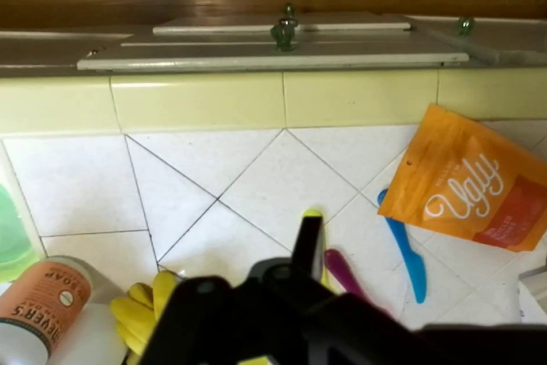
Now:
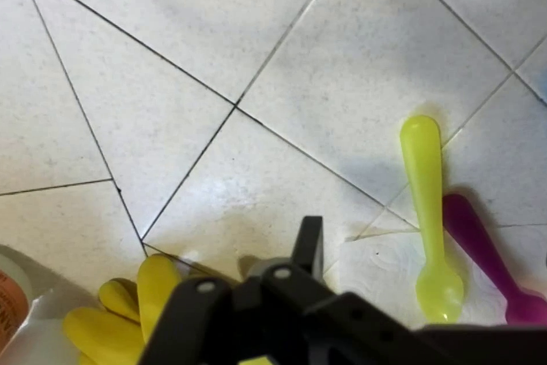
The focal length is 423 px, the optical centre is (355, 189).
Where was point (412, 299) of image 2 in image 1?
hidden
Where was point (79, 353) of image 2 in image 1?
[114, 323]
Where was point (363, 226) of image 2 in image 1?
hidden
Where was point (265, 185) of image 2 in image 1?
[229, 238]
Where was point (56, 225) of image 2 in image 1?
[113, 251]
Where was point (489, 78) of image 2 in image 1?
[347, 194]
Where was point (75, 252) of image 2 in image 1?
[120, 266]
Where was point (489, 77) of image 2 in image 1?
[347, 194]
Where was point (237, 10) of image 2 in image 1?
[223, 158]
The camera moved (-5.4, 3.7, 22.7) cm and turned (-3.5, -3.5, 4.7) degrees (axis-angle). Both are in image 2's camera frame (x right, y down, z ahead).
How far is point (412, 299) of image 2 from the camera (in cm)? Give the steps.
Same point in image 1: hidden, so can't triangulate
Depth by eye ≈ 29.9 cm
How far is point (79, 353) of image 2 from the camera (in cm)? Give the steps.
Same point in image 1: (114, 323)
Lens distortion: small
With the camera's turn undone = (114, 323) rotated by (3.5, 3.5, -4.7) degrees = (161, 309)
Disparity in x = 161 − 79 = 82 px
Pixels from centre = 161 − 355 = -194 px
Depth = (focal length × move right − pixels from centre × move ahead) ÷ disparity = (423 × (-5.4) − (-194) × 22.7) ÷ 82 = (-2284.2 − (-4403.8)) ÷ 82 = 2119.6 ÷ 82 = 25.8 cm
